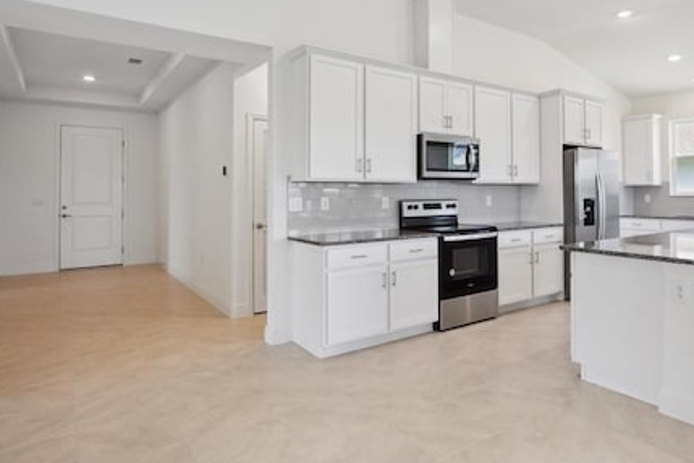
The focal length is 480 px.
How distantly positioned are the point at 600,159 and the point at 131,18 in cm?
480

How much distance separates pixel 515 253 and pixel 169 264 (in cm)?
552

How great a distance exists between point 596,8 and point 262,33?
3.42 m

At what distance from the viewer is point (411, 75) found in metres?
4.26

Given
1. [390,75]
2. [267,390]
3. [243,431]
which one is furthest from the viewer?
[390,75]

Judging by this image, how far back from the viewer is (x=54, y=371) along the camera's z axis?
3662mm

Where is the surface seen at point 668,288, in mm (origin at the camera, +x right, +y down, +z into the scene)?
(1754, 313, 2422)

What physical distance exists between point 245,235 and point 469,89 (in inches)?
108

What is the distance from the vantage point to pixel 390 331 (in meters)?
3.91

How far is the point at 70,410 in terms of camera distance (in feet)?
9.88

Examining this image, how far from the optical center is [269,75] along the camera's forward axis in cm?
399

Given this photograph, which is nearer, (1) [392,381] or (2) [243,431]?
(2) [243,431]

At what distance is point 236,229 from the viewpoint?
5055 millimetres

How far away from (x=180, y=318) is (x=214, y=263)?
0.82 meters

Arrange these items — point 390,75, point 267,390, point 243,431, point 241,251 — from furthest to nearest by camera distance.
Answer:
point 241,251 > point 390,75 > point 267,390 > point 243,431

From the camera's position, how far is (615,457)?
2.13m

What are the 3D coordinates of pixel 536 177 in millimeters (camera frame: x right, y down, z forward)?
(2200, -632, 5261)

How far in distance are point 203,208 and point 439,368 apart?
12.8 ft

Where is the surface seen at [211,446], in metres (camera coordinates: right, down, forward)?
(-0.64, 1.03, 2.51)

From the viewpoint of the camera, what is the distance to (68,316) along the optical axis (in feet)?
17.2

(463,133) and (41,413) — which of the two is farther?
(463,133)

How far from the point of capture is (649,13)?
457 centimetres

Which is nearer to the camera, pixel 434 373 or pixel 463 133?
pixel 434 373
